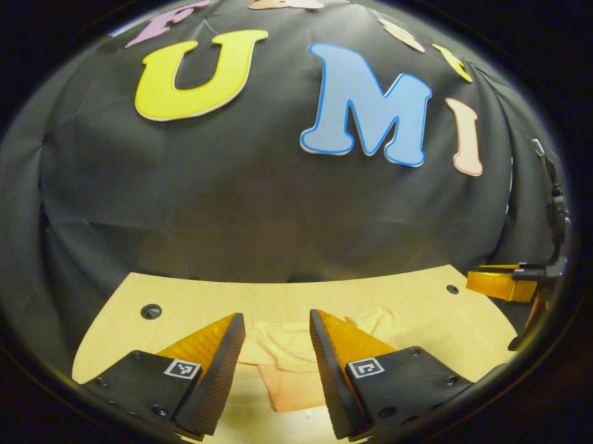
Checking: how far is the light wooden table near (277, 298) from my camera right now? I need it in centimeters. 45.3 cm.
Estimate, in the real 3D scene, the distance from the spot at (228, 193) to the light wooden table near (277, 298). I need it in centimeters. 30.8 cm.
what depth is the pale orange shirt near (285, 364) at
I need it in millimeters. 266 mm.
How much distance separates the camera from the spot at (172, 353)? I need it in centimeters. 6.8 cm.
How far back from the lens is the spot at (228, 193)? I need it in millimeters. 401 mm.
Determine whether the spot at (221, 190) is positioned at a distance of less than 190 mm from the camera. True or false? False.
